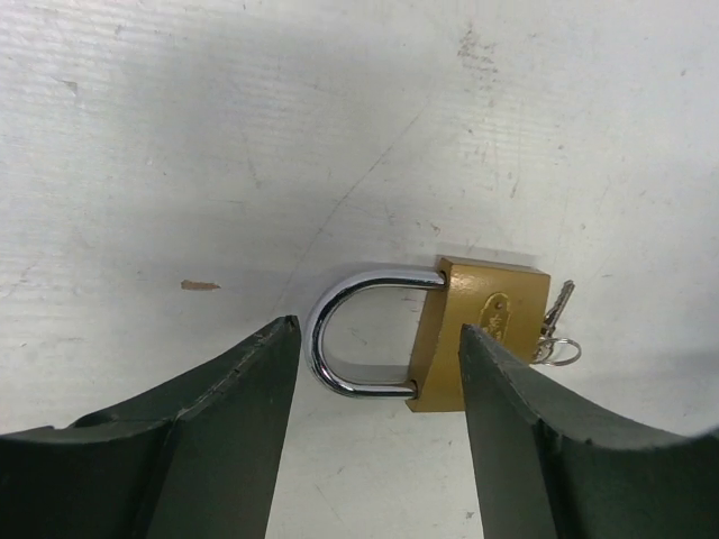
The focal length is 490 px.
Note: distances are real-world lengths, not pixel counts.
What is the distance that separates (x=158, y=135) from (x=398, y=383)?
12.9 centimetres

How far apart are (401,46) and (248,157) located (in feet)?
0.214

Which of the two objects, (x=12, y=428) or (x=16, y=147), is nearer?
(x=16, y=147)

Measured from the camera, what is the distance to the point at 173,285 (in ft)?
0.557

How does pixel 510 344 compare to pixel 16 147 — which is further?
pixel 510 344

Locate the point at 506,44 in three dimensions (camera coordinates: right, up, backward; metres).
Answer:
(0.055, 0.085, -0.179)

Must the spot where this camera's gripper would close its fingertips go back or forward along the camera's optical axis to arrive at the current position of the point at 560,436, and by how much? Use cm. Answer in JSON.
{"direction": "back", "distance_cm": 8.6}

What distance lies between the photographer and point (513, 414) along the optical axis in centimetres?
7.9

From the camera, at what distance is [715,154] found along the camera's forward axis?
0.752 feet

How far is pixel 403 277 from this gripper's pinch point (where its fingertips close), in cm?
4.3

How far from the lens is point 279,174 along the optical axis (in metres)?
0.169

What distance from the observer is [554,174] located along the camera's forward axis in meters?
0.204

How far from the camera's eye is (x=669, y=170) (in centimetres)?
22.3

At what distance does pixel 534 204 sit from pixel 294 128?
0.349ft

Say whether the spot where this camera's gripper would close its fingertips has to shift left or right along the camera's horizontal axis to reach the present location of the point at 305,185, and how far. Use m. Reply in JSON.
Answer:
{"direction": "left", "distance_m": 0.024}

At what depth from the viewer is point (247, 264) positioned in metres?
0.175

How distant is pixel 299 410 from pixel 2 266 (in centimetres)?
11.2

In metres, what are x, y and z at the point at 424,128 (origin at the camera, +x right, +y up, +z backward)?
(0.024, 0.052, -0.180)

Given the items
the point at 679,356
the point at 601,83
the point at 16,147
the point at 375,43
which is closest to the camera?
the point at 16,147

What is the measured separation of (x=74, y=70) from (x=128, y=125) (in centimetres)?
1.9

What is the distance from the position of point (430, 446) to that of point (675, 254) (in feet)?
0.528

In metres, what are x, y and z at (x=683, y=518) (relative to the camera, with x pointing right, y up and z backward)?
(0.026, -0.020, -0.037)

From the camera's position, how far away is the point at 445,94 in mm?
178

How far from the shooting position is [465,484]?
9.59 inches

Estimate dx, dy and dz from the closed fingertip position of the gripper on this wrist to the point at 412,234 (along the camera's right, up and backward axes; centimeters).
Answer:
(1.6, 3.3, -4.2)

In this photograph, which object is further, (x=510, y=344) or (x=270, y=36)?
(x=510, y=344)

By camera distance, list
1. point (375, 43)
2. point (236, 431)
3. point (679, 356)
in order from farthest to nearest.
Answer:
point (679, 356), point (375, 43), point (236, 431)
